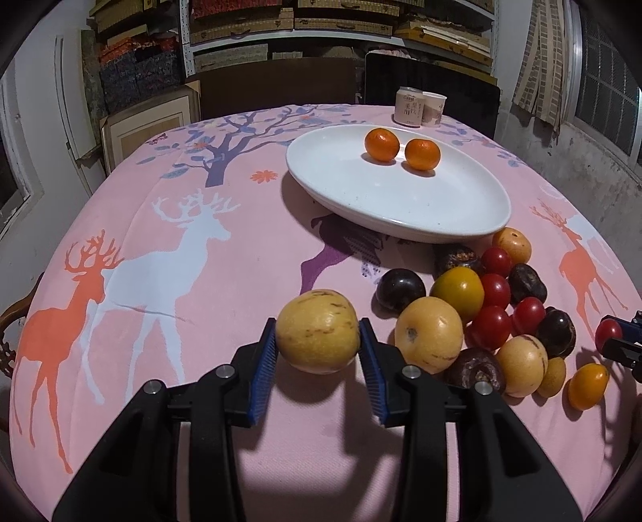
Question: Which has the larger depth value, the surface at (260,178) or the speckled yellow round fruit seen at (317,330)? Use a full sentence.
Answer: For the surface at (260,178) versus the speckled yellow round fruit seen at (317,330), the deeper object is the surface at (260,178).

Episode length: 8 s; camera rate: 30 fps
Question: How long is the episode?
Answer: 8 s

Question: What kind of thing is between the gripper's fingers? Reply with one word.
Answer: Fruit

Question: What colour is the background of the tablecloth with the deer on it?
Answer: Light pink.

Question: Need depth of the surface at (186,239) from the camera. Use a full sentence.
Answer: Along the camera's viewing axis, the surface at (186,239) is 20 cm out.

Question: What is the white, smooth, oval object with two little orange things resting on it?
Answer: It is a white plate.

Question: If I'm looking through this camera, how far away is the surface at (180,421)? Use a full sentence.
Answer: In camera coordinates, the surface at (180,421) has a depth of 6 cm.

